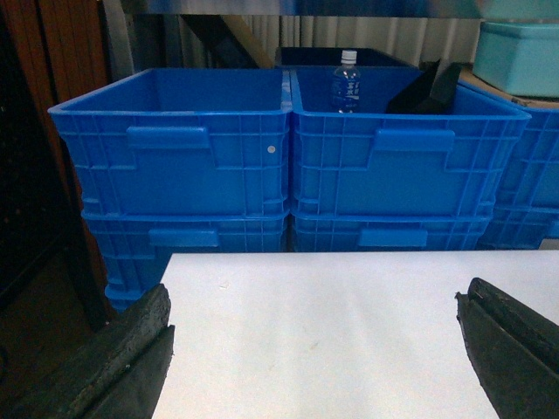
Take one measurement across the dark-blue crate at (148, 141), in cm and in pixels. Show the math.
Physical size ≈ 29.1 cm
Edge pixels: (64, 141), (287, 143)
Apparent size = √((287 - 64)² + (143 - 141)²) = 223 px
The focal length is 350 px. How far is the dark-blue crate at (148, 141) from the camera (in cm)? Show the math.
Depth = focal length · physical size / apparent size = 350 · 29.1 / 223 = 45.7 cm
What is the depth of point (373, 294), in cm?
46.0
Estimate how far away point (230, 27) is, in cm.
116.5
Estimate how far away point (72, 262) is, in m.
0.958
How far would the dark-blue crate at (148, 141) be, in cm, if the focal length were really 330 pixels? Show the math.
Depth = focal length · physical size / apparent size = 330 · 29.1 / 223 = 43.1 cm
